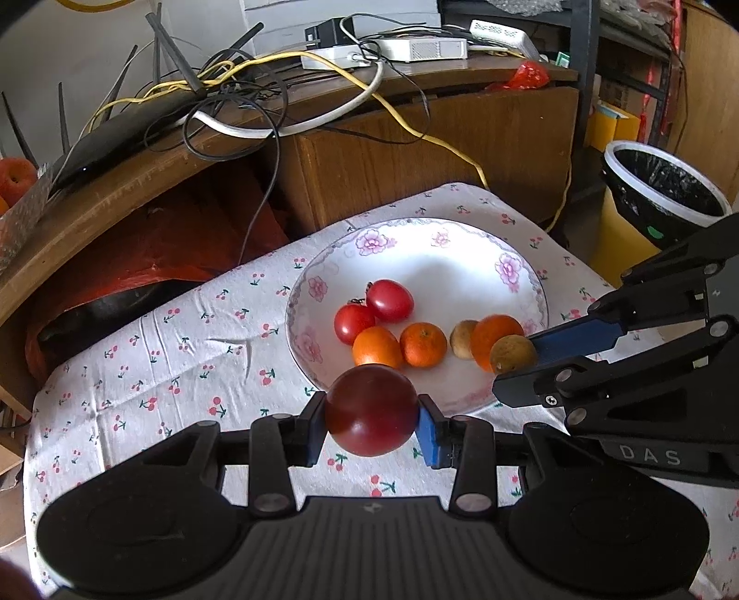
**The cherry-print cloth at x=153, y=350 would fall on which page of a book spread, left or right, if the image is printed mirrored?**
right

**Suppose a depth-based mist overlay is applied to the picture. Which of the dark red round fruit at x=372, y=406 or the brownish fruit at x=463, y=339 would be hidden more by the mist?**
the brownish fruit

**A laser rangefinder at the camera fires one pulse that strikes both the dark red round fruit at x=372, y=406 and the brownish fruit at x=463, y=339. Does the reflection off the dark red round fruit at x=372, y=406 come back earlier?**
yes

**If the camera were level and pointing due north, would the cherry-print cloth at x=153, y=350 be toward the east or west?**
west

